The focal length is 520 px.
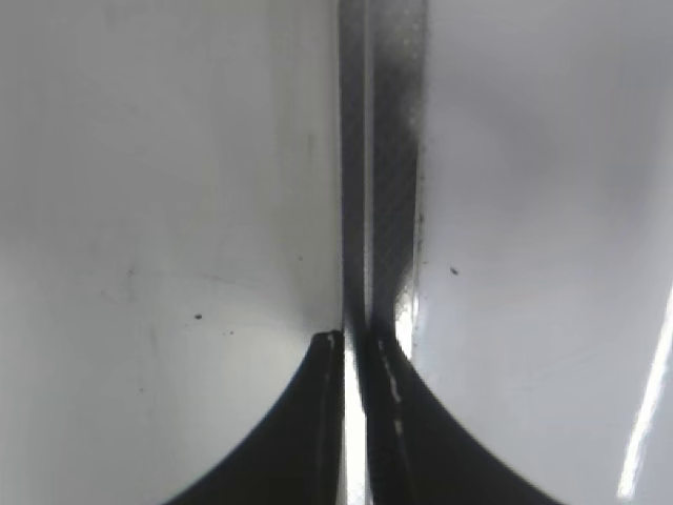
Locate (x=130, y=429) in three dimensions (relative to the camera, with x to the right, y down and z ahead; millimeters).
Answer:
(-55, 52, 141)

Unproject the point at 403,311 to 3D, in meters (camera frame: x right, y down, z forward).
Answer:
(0.016, 0.018, 0.125)

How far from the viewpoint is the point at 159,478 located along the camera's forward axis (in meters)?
0.149

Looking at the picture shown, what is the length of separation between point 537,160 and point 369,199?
0.118ft

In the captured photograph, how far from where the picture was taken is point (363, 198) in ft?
0.372

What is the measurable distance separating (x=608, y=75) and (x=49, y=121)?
112 mm

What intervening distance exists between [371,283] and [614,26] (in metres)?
0.071

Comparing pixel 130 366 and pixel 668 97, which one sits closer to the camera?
pixel 668 97

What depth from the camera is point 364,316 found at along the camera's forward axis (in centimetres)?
12.6

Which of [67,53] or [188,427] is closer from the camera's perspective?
[67,53]

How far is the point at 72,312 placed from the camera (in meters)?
0.126

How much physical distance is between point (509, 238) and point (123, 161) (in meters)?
0.086

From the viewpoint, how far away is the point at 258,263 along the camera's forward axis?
121mm

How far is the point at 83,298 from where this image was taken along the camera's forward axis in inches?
4.88

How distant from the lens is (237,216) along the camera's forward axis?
0.380ft

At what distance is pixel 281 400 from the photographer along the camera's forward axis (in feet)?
0.289

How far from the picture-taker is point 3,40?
102mm

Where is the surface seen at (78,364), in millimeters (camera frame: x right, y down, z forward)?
(-65, 33, 132)

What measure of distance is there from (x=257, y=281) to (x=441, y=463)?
65mm

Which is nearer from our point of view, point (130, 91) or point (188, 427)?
point (130, 91)

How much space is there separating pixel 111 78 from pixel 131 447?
0.098m
